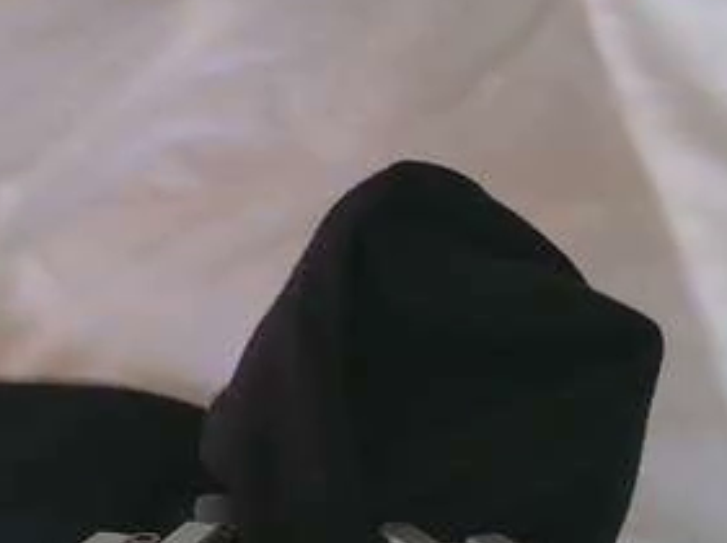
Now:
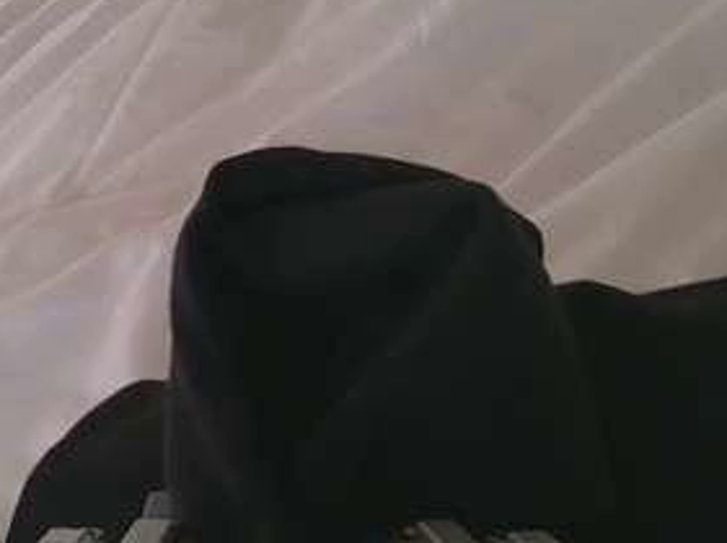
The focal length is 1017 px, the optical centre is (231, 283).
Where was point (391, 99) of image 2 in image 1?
out of view
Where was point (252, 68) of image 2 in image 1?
out of view
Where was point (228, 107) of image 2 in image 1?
out of view
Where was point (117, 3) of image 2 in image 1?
out of view
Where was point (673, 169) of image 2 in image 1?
out of view
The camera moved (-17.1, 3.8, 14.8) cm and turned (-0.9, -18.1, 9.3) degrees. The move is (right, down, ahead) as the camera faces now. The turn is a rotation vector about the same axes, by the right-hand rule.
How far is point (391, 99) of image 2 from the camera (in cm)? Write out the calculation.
Same point in image 1: out of view, so can't triangulate
Estimated depth ~ 43.9 cm
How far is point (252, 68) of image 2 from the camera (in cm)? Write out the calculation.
Same point in image 1: out of view, so can't triangulate
Estimated depth ~ 52.7 cm
